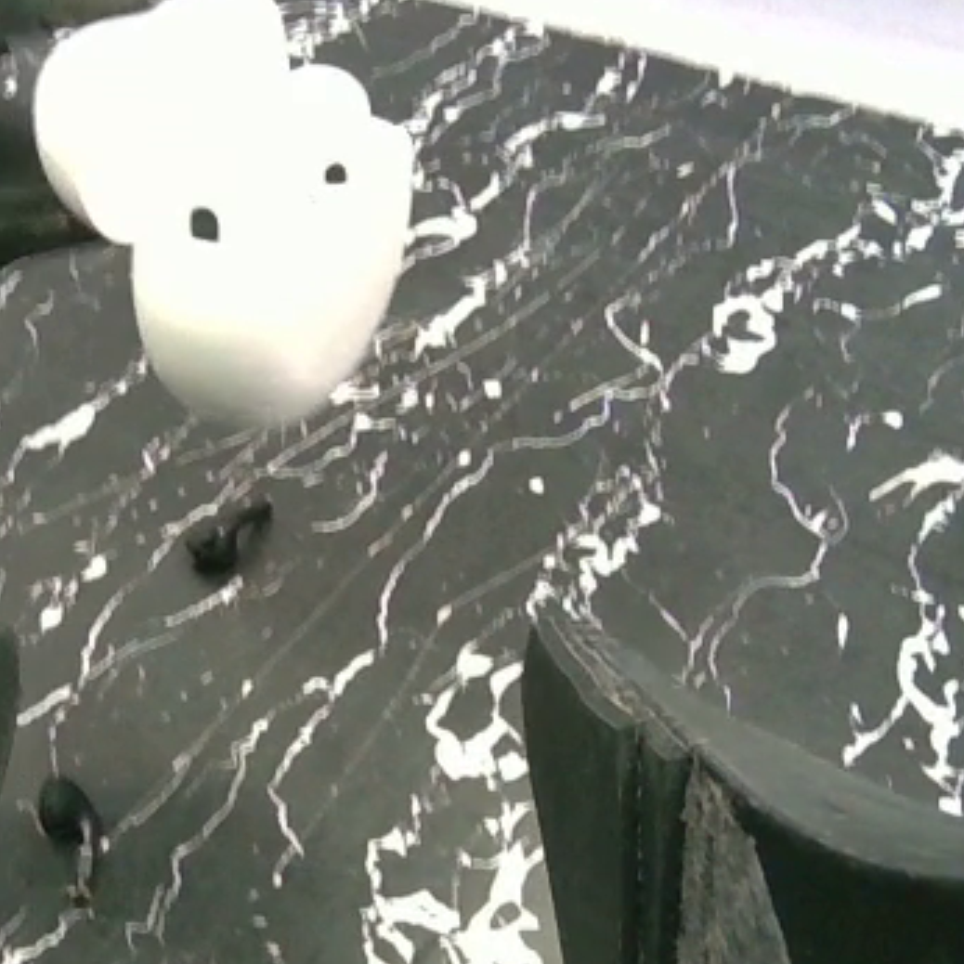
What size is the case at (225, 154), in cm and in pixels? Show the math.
Real size ≈ 4.8 cm
Edge pixels: (147, 13), (348, 373)
Size in pixels = √((348 − 147)² + (373 − 13)²) = 412 px
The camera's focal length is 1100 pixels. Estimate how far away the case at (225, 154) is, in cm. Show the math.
Depth = focal length × real size / size in pixels = 1100 × 4.8 / 412 = 12.8 cm
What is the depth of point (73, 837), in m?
0.293
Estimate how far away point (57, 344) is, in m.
0.430
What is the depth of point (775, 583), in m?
0.331
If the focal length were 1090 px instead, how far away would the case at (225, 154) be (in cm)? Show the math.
Depth = focal length × real size / size in pixels = 1090 × 4.8 / 412 = 12.7 cm
